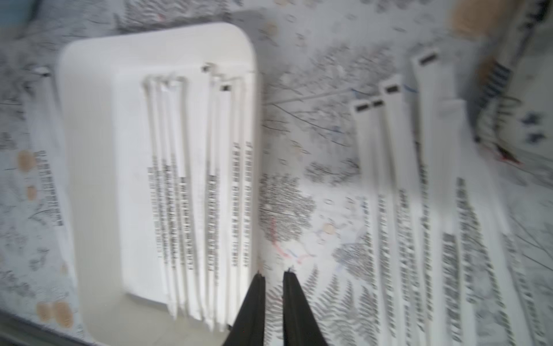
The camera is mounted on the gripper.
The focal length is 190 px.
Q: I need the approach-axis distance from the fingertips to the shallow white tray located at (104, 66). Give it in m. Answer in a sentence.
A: In the pointing direction, the distance still to close between the jaws and the shallow white tray located at (104, 66) is 0.140 m.
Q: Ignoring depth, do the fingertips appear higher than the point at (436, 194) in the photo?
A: No.
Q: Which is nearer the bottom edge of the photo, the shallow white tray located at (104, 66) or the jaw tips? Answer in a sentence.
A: The jaw tips are nearer the bottom of the photo than the shallow white tray located at (104, 66).
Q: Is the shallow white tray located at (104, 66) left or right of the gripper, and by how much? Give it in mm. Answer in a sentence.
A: The left-right offset of the shallow white tray located at (104, 66) with respect to the end effector is 161 mm left.
